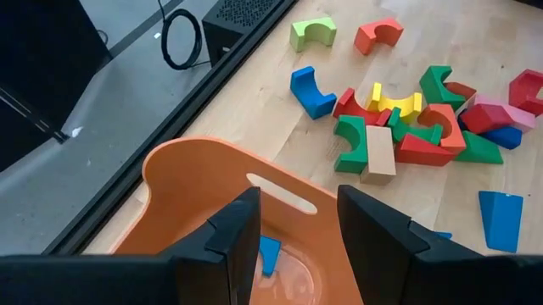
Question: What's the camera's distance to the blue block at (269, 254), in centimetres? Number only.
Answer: 24.5

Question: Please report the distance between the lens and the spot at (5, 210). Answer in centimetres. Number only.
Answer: 105.8

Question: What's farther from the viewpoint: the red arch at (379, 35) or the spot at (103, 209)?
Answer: red arch at (379, 35)

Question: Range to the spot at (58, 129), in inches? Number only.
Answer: 47.7

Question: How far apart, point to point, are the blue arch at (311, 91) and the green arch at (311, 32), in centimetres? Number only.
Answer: 11.0

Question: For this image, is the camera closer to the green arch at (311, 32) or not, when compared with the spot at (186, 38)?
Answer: yes

